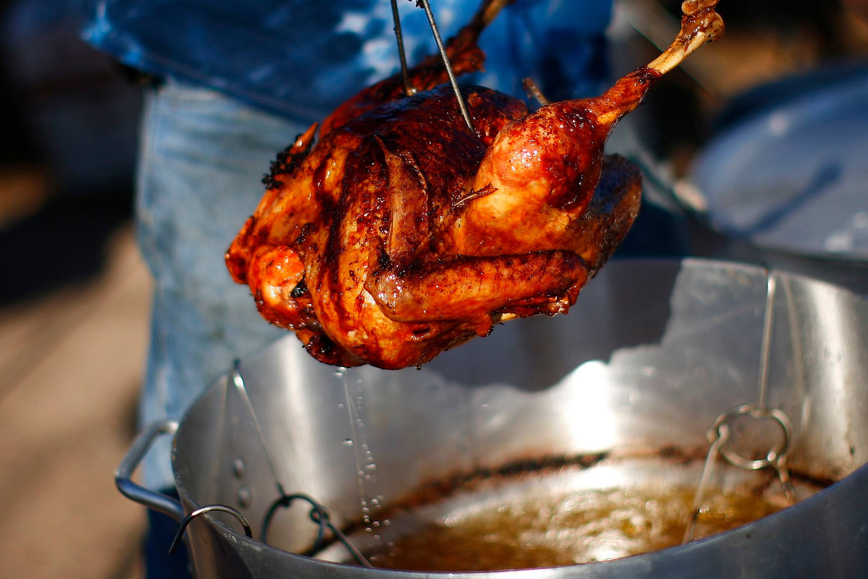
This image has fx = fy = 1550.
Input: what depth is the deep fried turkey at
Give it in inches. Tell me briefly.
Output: The deep fried turkey sits about 40.2 inches away.
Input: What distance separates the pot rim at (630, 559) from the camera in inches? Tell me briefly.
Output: It's roughly 35.0 inches from the lens.
